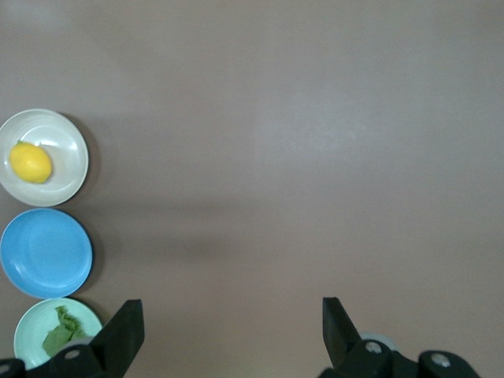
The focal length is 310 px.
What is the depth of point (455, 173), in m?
0.601
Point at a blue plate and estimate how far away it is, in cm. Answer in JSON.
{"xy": [46, 251], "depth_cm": 65.3}
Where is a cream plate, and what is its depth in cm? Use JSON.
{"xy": [42, 127], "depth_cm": 62.4}
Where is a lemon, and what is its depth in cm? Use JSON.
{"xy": [30, 161], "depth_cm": 58.6}
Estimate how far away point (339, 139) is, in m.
0.606
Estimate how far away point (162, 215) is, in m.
0.640
